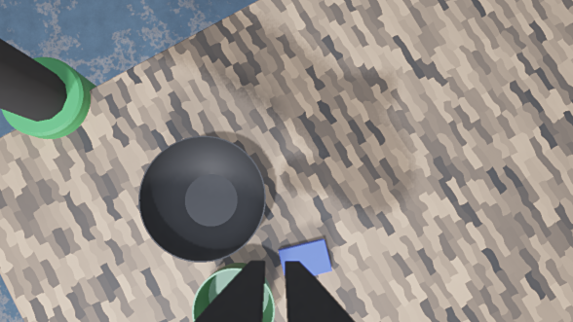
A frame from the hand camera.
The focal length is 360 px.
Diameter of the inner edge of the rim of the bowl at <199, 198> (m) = 0.120
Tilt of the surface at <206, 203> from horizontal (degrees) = 0
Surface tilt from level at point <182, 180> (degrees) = 38
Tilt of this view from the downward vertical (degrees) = 9
